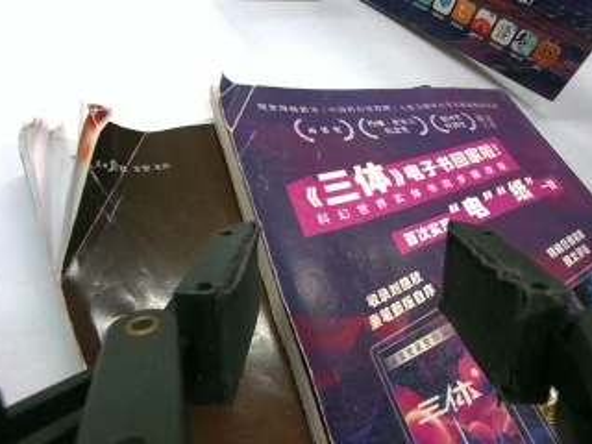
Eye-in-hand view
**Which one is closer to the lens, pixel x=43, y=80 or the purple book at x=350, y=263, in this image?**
Should be the purple book at x=350, y=263.

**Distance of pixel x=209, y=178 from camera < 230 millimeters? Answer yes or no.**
Yes

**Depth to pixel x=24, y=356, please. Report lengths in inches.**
Estimated at 4.7 inches.

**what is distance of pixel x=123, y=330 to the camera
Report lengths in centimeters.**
Pixel x=123, y=330 sits about 6.8 centimeters away.

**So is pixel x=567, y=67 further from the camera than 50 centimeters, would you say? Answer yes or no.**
No

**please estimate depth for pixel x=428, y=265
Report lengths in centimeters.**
Somewhere near 15.4 centimeters.

